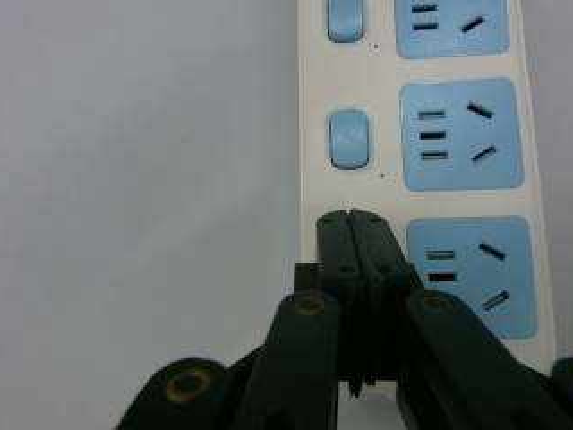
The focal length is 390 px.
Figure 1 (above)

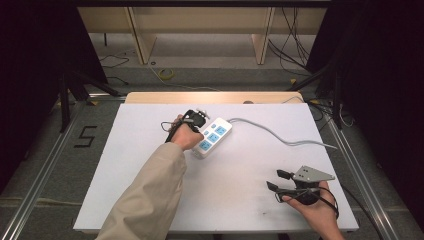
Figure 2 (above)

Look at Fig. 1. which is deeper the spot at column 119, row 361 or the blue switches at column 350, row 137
The spot at column 119, row 361
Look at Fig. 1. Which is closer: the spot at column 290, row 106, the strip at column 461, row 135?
The strip at column 461, row 135
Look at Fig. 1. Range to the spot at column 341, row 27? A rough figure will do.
125 mm
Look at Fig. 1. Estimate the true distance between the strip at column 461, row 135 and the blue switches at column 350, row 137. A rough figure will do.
34 mm
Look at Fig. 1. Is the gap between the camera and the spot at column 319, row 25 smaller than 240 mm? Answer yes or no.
Yes
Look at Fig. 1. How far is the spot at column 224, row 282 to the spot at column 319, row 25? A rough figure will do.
98 mm
